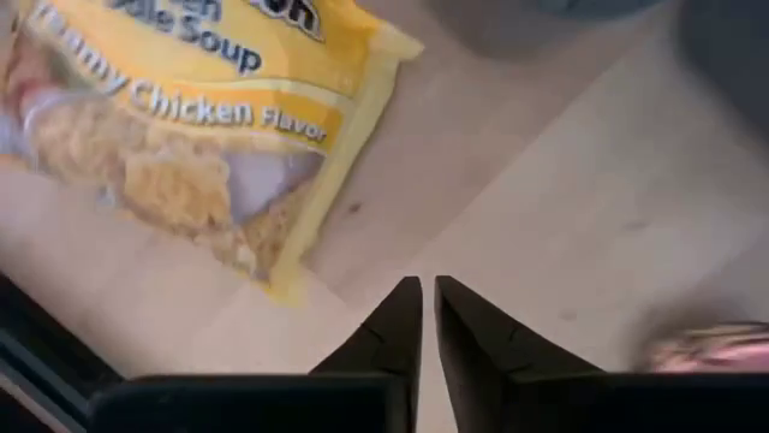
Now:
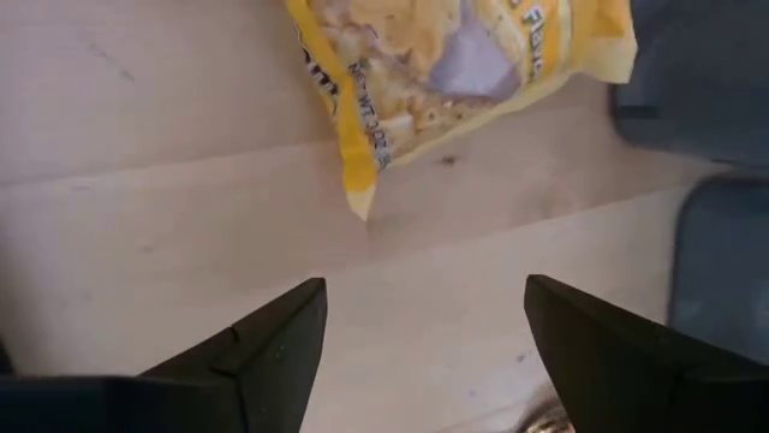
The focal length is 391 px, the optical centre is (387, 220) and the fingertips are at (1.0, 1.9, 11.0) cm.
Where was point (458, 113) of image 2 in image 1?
[280, 211]
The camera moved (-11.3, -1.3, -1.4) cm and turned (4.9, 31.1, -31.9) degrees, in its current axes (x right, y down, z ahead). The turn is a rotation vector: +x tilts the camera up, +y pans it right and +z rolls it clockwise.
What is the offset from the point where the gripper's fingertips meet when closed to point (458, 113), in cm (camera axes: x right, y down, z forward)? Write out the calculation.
In image 1: (280, 211)
Lens distortion: small
Without the rotation = (280, 211) rotated by (-4.9, -31.1, 31.9) degrees = (16, 98)
Shift in x = 16 - 458 = -442 px
Pixels from centre = 16 - 387 = -371 px
Depth = (focal length * move right - pixels from centre * move ahead) / shift = (391 * (-11.3) - (-371) * (-1.4)) / (-442) = (-4418.3 - 519.4) / (-442) = -4937.7 / (-442) = 11.2 cm
Right of the camera = (x - centre x) * depth / focal length = (458 - 387) * 11.2 / 391 = 2.0 cm
Down from the camera = (y - centre y) * depth / focal length = (113 - 220) * 11.2 / 391 = -3.1 cm
Offset = (right, down, depth) - fingertips = (2.0, -3.1, 11.2) - (1.0, 1.9, 11.0) = (1.0, -5.0, 0.2) cm
Is that point where the fingertips would close? no
